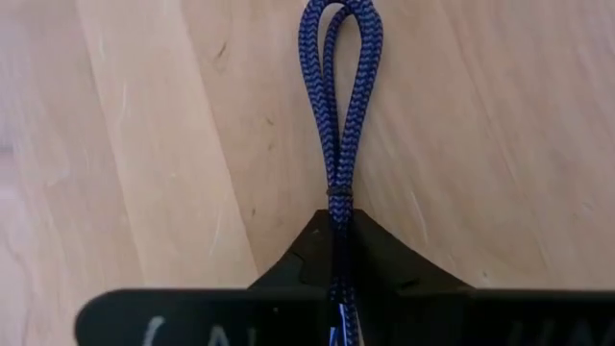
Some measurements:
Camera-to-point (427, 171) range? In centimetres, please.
10

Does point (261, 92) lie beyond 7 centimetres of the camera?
Yes

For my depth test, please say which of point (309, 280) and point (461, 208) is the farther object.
point (461, 208)

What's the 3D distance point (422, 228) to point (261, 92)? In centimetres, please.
7

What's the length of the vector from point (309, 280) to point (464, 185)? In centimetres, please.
6

